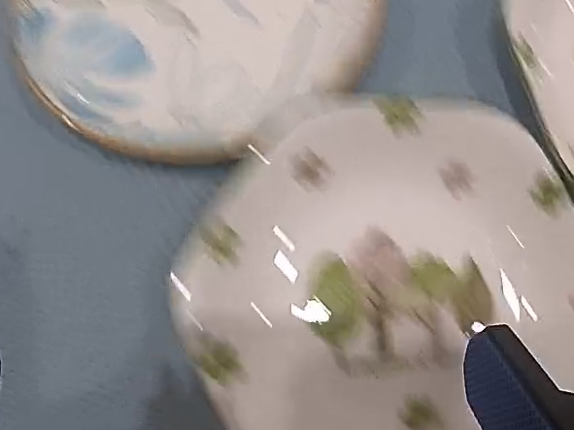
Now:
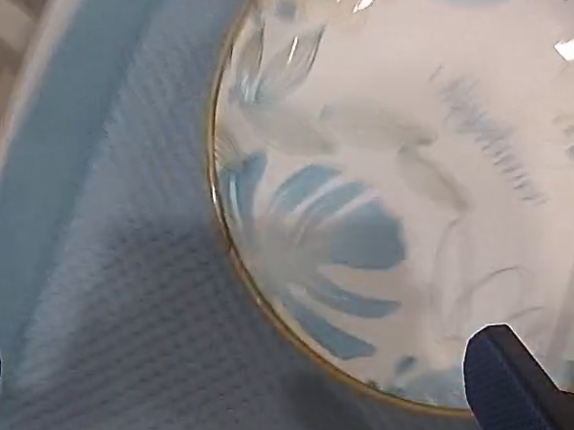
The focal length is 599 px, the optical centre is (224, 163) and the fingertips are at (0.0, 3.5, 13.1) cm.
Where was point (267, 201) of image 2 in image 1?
[53, 39]
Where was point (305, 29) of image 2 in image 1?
out of view
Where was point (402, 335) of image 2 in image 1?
[146, 115]
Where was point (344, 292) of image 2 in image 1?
[104, 90]
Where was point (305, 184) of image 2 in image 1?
[82, 28]
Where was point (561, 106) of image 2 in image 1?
out of view
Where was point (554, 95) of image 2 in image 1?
out of view
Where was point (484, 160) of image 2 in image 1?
[214, 1]
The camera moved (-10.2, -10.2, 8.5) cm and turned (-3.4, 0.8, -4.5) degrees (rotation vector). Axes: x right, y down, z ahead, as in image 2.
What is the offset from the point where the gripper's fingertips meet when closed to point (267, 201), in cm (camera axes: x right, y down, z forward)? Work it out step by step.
In image 1: (53, 39)
Lens distortion: small
With the camera's turn undone = (53, 39) rotated by (3.4, -0.8, 4.5) degrees = (53, -13)
Shift in x = 53 - 267 = -214 px
Pixels from centre = 53 - 224 = -171 px
Depth = (focal length * move right - pixels from centre * move ahead) / shift = (599 * (-10.2) - (-171) * 8.5) / (-214) = (-6109.8 - (-1453.5)) / (-214) = -4656.3 / (-214) = 21.8 cm
Right of the camera = (x - centre x) * depth / focal length = (267 - 224) * 21.8 / 599 = 1.6 cm
Down from the camera = (y - centre y) * depth / focal length = (201 - 163) * 21.8 / 599 = 1.4 cm
Offset = (right, down, depth) - fingertips = (1.6, 1.4, 21.8) - (0.0, 3.5, 13.1) = (1.6, -2.1, 8.7) cm
Would the fingertips close on that exact spot? no
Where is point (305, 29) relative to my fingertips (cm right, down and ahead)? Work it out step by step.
In image 1: out of view, so can't triangulate
Depth by eye ≈ 21.7 cm
Right of the camera ≈ 3.0 cm
Down from the camera ≈ -5.0 cm
Offset = (right, down, depth) - fingertips = (3.0, -5.0, 21.7) - (0.0, 3.5, 13.1) = (3.0, -8.5, 8.6) cm
Would the fingertips close on that exact spot? no
